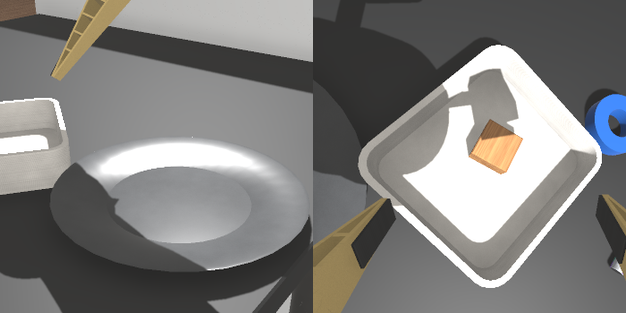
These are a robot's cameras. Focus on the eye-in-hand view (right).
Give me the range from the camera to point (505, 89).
26 centimetres
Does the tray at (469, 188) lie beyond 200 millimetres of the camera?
Yes
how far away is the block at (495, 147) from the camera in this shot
22 centimetres
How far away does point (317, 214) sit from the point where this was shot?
22 centimetres
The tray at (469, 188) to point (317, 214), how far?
12 centimetres
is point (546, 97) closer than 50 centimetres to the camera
Yes
